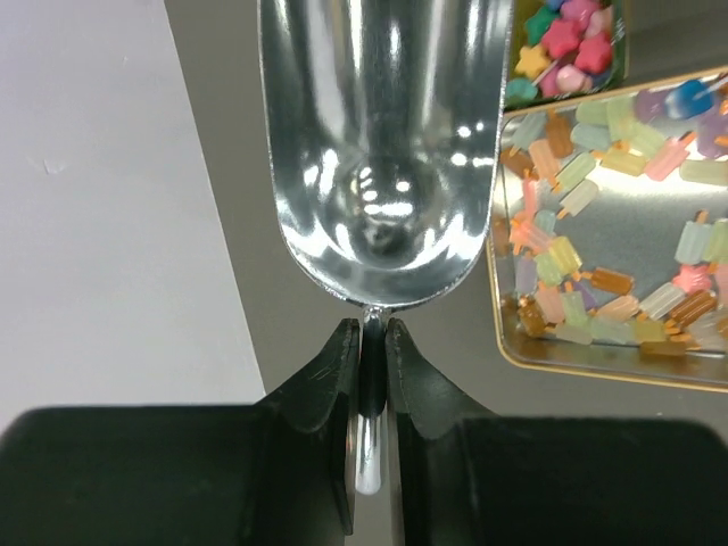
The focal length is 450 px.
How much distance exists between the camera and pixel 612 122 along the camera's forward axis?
29.2cm

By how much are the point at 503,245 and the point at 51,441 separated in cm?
35.3

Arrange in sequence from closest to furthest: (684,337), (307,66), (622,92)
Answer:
1. (307,66)
2. (622,92)
3. (684,337)

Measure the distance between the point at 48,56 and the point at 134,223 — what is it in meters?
0.176

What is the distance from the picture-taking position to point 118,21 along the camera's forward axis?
480 millimetres

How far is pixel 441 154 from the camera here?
0.401 ft

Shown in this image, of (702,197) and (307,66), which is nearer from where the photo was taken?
(307,66)

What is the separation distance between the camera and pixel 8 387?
0.404 meters

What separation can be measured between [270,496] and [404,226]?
3.59 inches

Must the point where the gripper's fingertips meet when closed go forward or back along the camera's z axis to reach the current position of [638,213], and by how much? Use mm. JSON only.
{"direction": "forward", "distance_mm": 152}

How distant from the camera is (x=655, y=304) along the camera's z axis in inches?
12.21

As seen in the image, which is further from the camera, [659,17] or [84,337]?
[84,337]

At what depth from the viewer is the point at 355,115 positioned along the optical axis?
4.65 inches

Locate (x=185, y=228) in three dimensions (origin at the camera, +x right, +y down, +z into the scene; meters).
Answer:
(-0.226, -0.056, 0.543)

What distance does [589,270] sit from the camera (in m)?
0.330

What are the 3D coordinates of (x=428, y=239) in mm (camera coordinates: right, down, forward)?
(17, -10, 127)

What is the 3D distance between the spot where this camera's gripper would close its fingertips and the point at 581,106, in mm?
244

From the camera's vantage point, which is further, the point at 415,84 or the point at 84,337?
the point at 84,337

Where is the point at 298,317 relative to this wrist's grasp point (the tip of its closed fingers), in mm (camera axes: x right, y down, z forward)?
(-87, 35, 391)

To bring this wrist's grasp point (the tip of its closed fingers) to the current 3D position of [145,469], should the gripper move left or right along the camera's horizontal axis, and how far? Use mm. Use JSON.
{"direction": "left", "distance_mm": 17}

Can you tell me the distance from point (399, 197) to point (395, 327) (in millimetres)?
39

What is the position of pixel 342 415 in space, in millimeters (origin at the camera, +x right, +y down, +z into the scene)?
(-5, 27, 84)

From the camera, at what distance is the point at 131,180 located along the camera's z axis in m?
0.491

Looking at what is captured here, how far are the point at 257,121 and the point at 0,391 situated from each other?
0.357 metres

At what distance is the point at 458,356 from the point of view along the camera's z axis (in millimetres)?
426

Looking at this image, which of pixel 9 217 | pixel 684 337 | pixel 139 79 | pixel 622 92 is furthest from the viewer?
pixel 139 79

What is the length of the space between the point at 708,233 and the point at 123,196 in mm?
531
